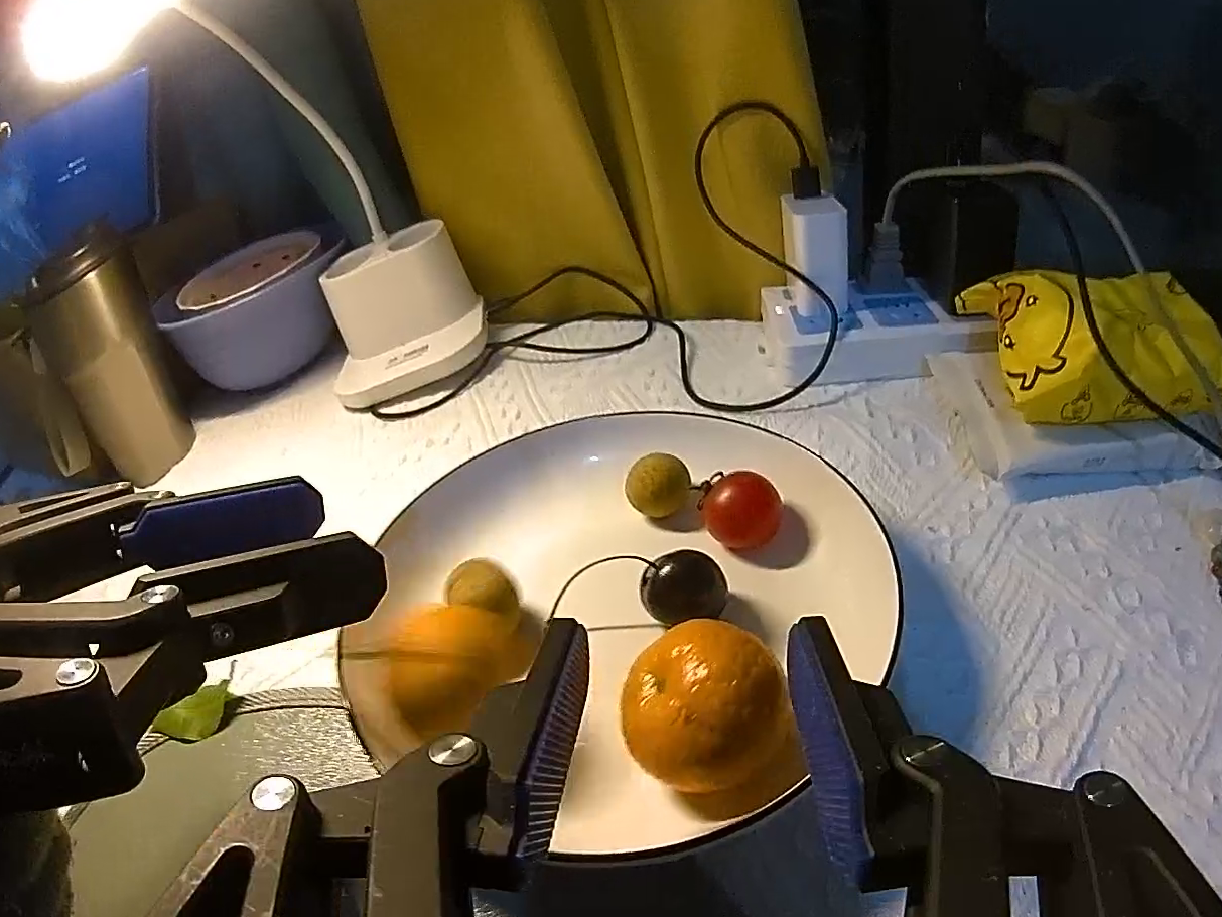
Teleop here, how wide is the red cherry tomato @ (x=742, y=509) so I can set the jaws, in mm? 27 mm
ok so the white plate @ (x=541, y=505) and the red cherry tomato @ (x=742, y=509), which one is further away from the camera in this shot the white plate
